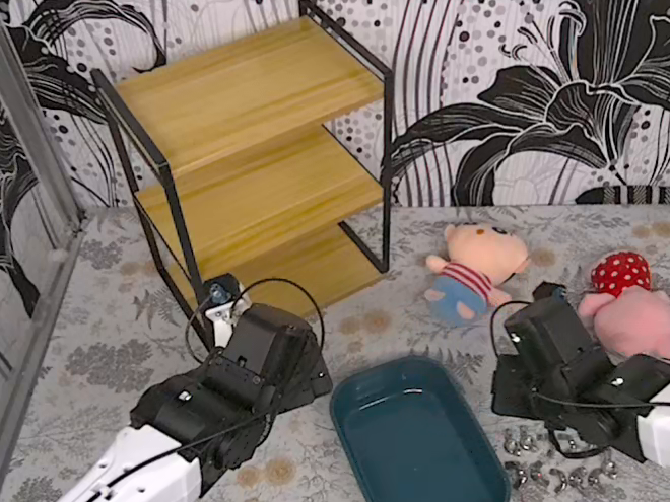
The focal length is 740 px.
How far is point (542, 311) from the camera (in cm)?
67.8
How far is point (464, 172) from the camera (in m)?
1.23
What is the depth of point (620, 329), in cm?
100.2
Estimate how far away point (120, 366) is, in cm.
104.9
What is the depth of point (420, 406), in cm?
100.0
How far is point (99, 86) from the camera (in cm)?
84.9
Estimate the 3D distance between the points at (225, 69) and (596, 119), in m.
0.57
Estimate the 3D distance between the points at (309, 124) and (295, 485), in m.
0.45
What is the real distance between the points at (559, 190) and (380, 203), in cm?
37.8
